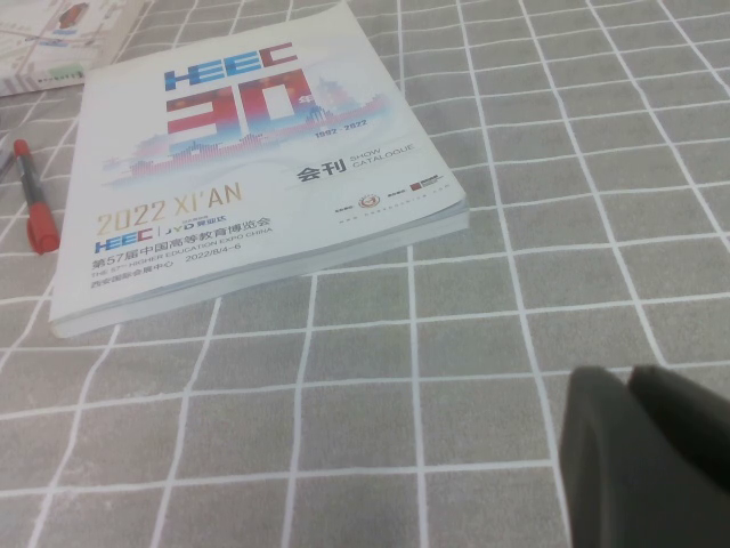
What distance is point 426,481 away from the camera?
0.239 m

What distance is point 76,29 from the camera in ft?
1.883

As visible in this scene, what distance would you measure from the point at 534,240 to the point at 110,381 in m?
0.202

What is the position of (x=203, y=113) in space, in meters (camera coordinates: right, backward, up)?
(-0.094, -0.430, 0.105)

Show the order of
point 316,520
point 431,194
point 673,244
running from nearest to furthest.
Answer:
point 316,520 < point 673,244 < point 431,194

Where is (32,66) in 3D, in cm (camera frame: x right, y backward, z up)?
(-25.0, -53.8, 16.7)

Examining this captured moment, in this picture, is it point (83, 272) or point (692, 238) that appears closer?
point (692, 238)

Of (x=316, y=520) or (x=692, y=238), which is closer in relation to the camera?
(x=316, y=520)

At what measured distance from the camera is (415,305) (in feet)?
0.999

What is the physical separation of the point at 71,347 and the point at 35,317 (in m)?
0.034

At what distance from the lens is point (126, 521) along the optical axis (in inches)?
9.89

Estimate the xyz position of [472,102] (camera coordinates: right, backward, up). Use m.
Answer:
(0.071, -0.418, 0.109)

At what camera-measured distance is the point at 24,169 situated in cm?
43.7

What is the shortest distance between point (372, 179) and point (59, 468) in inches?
7.76

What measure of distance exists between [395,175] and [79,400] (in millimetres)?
184

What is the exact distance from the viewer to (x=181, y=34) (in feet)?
1.848

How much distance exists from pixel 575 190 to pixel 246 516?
218 millimetres

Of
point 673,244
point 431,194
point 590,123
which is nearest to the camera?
point 673,244

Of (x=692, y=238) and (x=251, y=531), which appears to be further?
(x=692, y=238)

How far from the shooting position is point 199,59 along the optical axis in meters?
0.488

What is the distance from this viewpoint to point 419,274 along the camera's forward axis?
12.58 inches

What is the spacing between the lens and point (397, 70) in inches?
18.25

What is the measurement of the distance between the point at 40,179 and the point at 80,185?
0.155 ft
